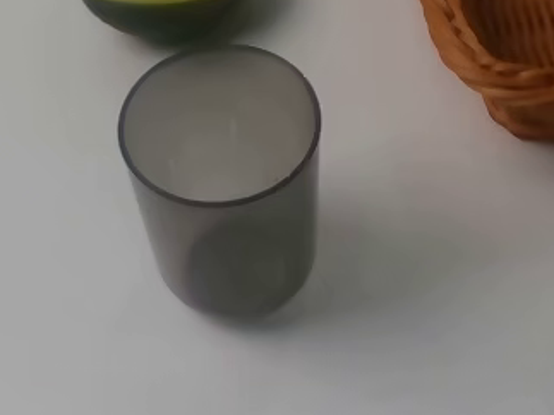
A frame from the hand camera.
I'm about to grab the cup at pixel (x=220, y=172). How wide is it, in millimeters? 54 millimeters
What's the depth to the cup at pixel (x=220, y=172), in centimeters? 29.1 centimeters
